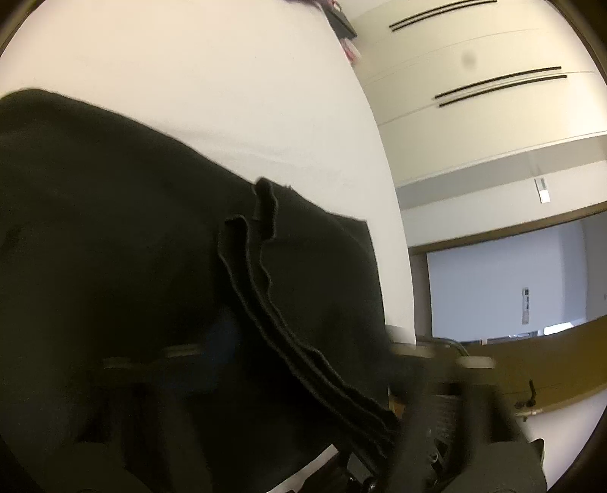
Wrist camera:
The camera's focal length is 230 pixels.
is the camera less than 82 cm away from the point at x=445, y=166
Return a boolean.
False
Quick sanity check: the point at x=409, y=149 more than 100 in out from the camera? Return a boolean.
False
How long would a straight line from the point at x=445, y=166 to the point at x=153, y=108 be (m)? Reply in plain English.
Straight-line distance, the point at x=445, y=166 to the point at x=153, y=108: 1.356 m.
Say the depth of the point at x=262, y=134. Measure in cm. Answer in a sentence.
Seen from the camera, the point at x=262, y=134 lies at a depth of 28.0 cm.
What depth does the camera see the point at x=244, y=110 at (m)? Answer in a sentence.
Seen from the camera, the point at x=244, y=110 lies at a depth of 0.262 m.
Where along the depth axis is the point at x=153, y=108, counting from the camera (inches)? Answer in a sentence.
Seen from the camera, the point at x=153, y=108 lies at a depth of 6.6 in.
